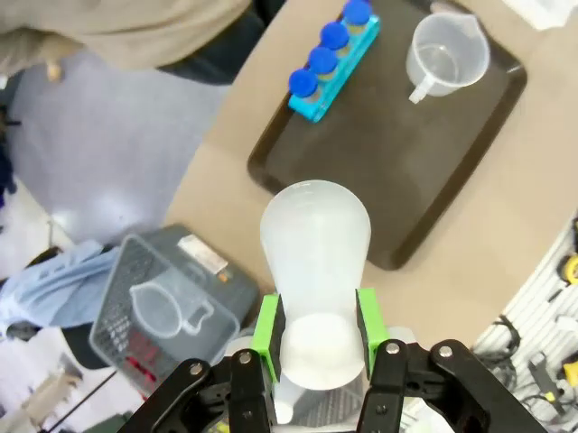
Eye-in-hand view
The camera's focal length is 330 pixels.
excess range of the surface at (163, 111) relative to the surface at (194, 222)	0.94 metres.
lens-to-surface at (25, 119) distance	1.77 metres.
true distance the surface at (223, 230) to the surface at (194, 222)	0.06 metres.
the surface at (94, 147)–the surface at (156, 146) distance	0.48 metres.
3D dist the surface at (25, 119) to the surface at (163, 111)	1.37 metres.
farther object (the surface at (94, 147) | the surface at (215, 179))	The surface at (94, 147).
